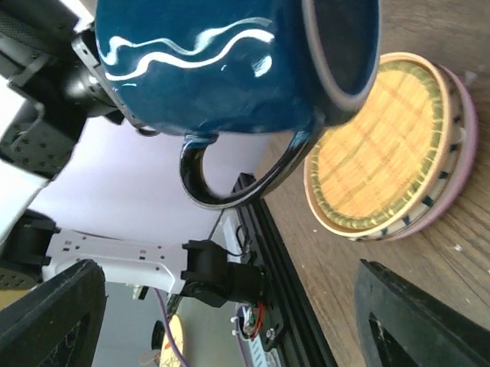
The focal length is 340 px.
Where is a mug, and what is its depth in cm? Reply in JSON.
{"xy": [221, 38], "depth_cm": 10.3}
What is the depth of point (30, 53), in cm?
24.6
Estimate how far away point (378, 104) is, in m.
0.371
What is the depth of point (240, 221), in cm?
73.8
